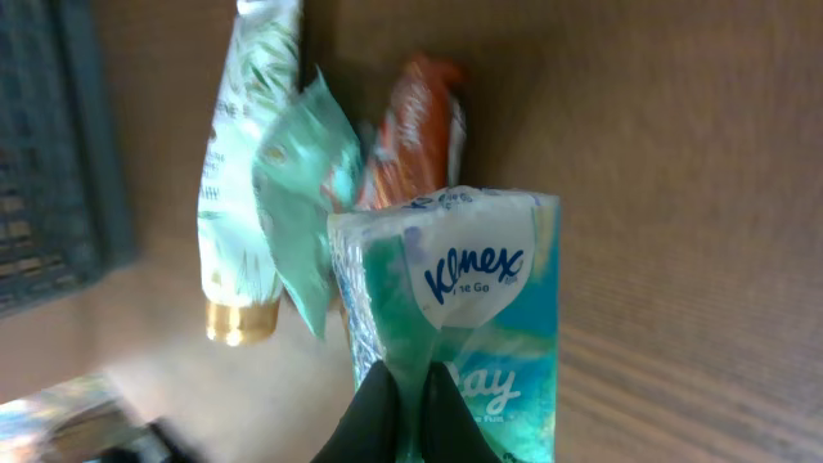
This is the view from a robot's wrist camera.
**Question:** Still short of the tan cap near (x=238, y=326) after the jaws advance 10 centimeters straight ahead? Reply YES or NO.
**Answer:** YES

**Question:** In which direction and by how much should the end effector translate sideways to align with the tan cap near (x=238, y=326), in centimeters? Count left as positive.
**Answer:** 11.0

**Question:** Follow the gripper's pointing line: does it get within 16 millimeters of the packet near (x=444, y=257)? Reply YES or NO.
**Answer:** NO

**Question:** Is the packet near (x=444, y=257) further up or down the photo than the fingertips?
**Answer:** up

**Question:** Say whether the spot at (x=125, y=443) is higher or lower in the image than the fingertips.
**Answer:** lower

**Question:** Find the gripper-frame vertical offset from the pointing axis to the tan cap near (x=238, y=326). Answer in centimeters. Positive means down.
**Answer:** 9.7

